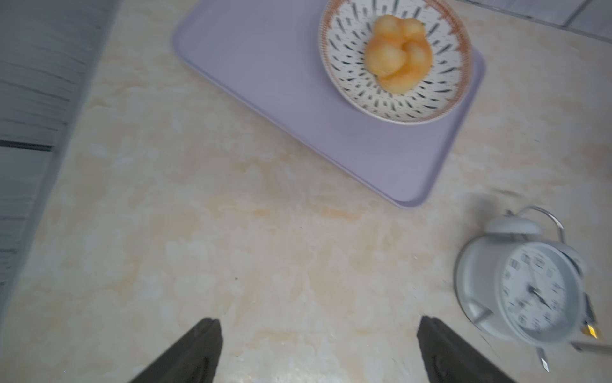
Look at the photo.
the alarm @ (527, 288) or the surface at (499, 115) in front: The alarm @ (527, 288)
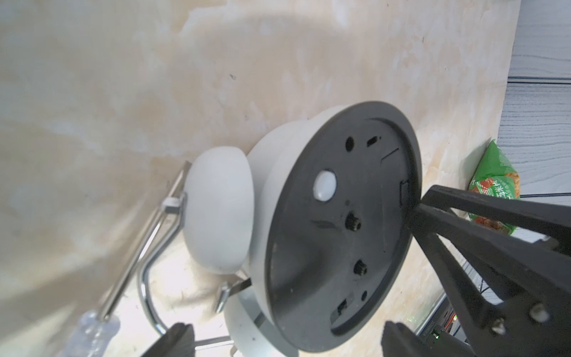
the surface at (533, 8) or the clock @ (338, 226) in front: The clock @ (338, 226)
